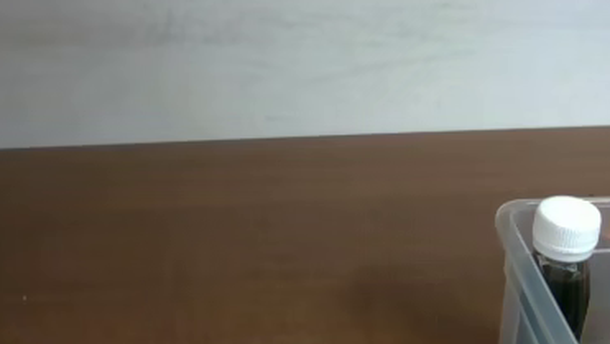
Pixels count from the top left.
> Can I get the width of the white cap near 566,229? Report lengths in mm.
29 millimetres
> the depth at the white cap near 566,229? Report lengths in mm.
251 millimetres
